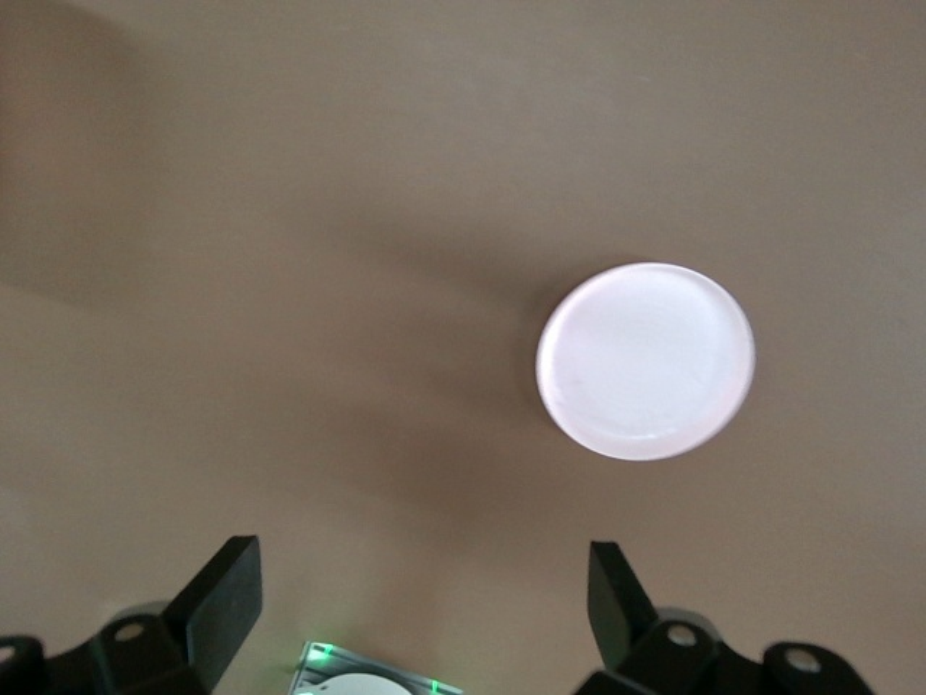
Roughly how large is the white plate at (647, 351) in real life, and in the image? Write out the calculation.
Physical span: about 18.8 cm
Edges: (537, 361), (753, 361)
Apparent span = 753 - 537 = 216 px
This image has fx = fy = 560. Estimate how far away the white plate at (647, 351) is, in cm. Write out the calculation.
Depth = focal length * physical span / apparent span = 560 * 18.8 / 216 = 48.7 cm
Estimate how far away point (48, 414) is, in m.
0.578
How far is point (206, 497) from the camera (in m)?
0.595
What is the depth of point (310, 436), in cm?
56.2
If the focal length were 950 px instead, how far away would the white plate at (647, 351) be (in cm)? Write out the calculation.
Depth = focal length * physical span / apparent span = 950 * 18.8 / 216 = 82.7 cm
